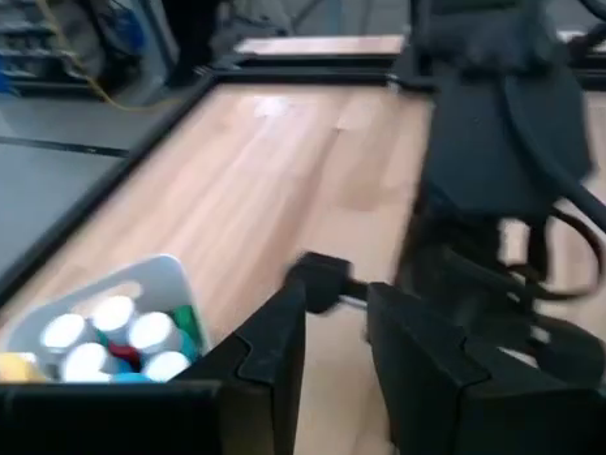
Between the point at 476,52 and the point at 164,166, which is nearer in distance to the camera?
the point at 476,52

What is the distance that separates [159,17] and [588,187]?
2.887 m

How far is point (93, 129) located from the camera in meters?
2.592

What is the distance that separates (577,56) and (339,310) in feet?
1.454

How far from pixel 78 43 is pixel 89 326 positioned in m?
2.940

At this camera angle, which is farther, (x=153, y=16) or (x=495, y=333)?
(x=153, y=16)

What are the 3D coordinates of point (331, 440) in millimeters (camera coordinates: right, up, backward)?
(20, -150, -295)

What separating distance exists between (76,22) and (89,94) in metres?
0.465

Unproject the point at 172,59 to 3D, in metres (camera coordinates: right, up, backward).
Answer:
(-0.881, 1.135, -2.836)

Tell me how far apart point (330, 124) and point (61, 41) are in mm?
2677

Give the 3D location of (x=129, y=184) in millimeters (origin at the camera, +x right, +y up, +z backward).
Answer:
(-233, 58, -564)

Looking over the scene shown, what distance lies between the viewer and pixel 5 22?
8.781ft

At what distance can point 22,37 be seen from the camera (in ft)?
9.018

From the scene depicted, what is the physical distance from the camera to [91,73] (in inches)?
107.51

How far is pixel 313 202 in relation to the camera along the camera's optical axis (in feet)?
1.563

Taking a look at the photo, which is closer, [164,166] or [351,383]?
[351,383]

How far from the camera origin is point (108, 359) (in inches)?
9.97

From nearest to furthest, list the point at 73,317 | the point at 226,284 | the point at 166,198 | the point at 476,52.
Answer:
the point at 476,52 → the point at 73,317 → the point at 226,284 → the point at 166,198

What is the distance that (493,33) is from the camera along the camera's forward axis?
0.566ft

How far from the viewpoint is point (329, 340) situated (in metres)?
0.351

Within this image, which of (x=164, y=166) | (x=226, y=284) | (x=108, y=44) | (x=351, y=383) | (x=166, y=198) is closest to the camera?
(x=351, y=383)

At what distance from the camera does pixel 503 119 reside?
167 millimetres

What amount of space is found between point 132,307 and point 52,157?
2591mm
